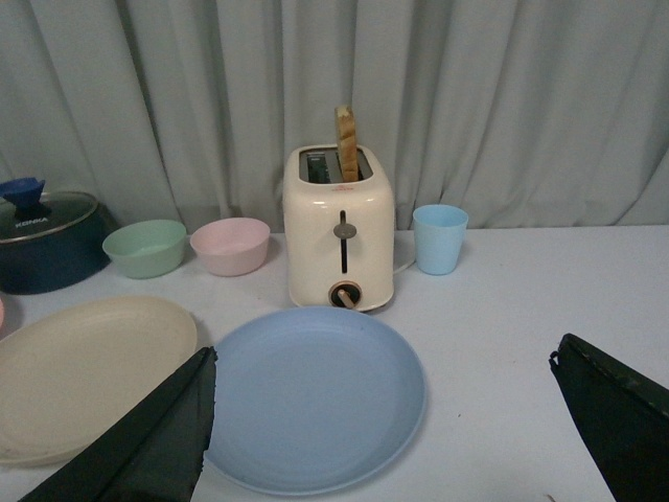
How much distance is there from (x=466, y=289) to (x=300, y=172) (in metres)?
0.274

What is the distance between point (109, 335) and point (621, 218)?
0.807 m

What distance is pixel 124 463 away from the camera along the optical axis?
0.065m

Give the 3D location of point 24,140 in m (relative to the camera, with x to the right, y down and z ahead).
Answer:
(-0.465, -0.173, 0.617)

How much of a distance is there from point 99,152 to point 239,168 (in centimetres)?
20.7

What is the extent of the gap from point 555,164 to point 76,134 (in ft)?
2.392

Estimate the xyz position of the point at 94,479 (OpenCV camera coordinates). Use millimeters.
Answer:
(-36, 33, 62)

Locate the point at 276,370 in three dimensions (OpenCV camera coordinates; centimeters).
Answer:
(-6.2, 12.1, 43.9)

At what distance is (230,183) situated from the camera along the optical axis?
66.4 centimetres

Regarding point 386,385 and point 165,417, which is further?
point 386,385

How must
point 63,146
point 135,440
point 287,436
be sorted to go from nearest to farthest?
point 135,440, point 287,436, point 63,146

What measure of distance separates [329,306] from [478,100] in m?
0.359

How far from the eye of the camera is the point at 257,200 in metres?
0.674

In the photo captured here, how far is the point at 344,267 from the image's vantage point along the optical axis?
0.476 metres

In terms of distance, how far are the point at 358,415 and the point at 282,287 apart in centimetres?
24.6

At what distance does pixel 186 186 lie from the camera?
26.00 inches

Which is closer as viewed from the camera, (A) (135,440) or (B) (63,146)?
(A) (135,440)

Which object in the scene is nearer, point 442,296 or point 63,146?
point 442,296

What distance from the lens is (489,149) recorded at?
2.063 feet

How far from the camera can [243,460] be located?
1.147 feet

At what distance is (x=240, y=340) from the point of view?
462 millimetres

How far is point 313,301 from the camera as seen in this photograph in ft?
1.661

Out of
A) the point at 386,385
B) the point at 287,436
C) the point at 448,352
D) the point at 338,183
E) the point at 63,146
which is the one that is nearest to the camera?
the point at 287,436
